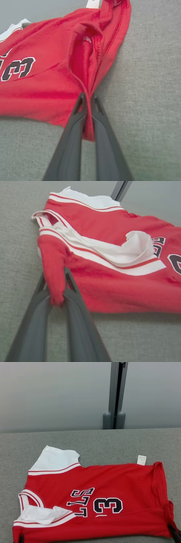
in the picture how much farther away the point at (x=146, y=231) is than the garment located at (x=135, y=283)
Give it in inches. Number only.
5.0
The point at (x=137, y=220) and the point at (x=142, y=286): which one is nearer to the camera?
point at (x=142, y=286)
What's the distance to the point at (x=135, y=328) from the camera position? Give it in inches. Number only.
6.2
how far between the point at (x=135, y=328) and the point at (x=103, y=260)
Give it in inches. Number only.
2.9
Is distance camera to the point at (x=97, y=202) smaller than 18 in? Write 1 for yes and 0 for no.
1
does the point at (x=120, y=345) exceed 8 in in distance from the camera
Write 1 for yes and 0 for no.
0
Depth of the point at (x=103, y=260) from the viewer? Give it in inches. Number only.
5.9
